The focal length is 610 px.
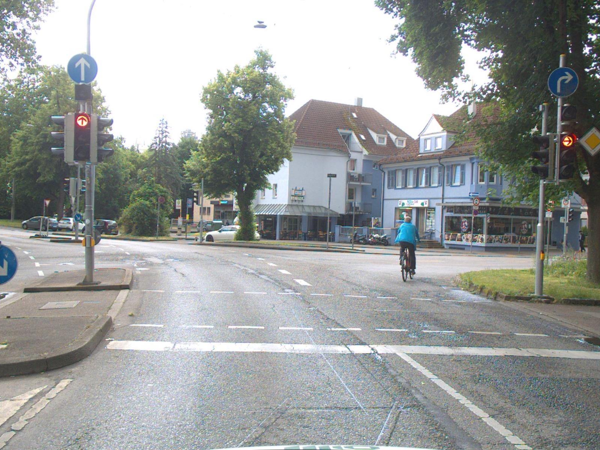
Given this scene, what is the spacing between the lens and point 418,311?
10.9 metres

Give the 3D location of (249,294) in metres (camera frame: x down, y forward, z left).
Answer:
(1.35, 12.44, 1.02)

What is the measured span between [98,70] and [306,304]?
237 inches

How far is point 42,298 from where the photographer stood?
1144cm

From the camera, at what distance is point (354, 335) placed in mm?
8312

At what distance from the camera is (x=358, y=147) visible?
64.0 m

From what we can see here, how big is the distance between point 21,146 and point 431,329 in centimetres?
7334

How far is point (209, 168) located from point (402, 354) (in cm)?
3413

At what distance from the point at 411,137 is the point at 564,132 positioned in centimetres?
5401

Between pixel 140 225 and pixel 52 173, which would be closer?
pixel 140 225

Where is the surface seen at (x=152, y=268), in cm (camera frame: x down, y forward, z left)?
(126, 1842, 448)

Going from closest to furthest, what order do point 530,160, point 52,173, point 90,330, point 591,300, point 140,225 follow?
1. point 90,330
2. point 591,300
3. point 530,160
4. point 140,225
5. point 52,173

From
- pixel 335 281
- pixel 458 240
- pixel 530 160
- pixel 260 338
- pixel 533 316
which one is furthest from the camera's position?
pixel 458 240

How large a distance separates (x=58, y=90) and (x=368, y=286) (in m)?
64.8

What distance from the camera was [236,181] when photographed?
134ft

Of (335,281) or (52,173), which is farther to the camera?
(52,173)

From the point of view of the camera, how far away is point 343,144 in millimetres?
61981

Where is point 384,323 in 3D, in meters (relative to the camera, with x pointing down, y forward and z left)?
(1.44, 9.37, -1.31)

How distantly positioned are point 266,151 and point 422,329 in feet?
95.3

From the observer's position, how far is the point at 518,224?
2066 inches

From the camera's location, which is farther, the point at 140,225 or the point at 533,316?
the point at 140,225

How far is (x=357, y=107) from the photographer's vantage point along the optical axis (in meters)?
68.7

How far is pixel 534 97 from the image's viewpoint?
16892 millimetres
